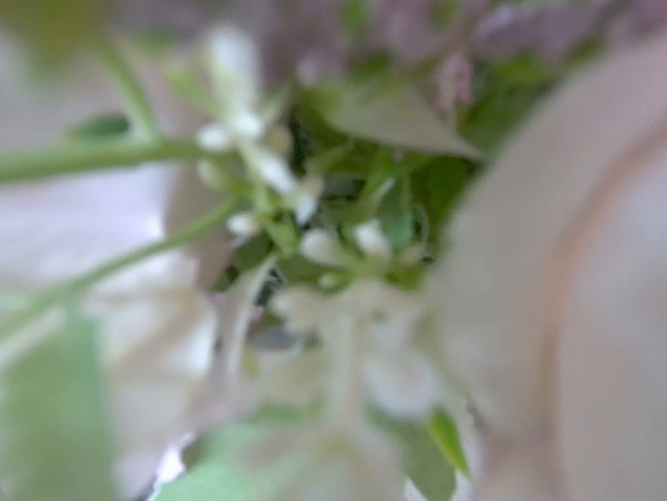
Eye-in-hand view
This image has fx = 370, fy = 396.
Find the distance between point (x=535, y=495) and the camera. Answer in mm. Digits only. 79
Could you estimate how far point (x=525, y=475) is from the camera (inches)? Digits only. 3.3
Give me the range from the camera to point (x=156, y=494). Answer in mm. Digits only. 87
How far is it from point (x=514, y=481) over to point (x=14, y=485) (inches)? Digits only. 5.4
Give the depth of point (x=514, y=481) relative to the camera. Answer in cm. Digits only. 8.3
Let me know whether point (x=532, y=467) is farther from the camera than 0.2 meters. no
